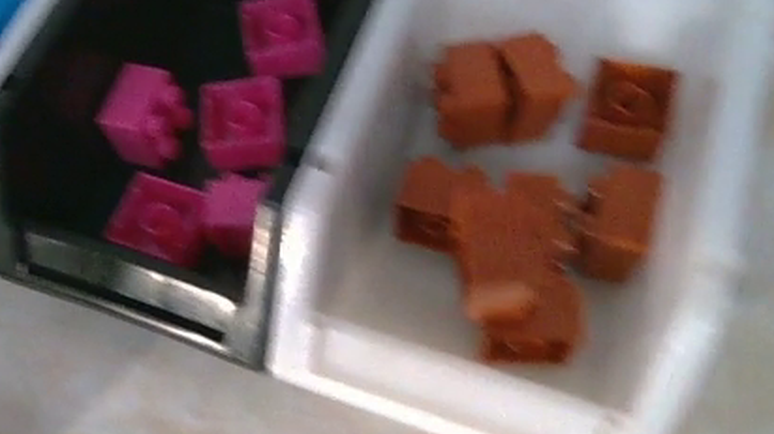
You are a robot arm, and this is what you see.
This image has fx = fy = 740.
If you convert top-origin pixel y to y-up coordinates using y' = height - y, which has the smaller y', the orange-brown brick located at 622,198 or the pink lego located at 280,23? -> the orange-brown brick
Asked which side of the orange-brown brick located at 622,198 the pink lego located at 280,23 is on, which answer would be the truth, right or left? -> left
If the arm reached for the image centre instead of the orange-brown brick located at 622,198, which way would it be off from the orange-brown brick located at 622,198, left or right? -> left
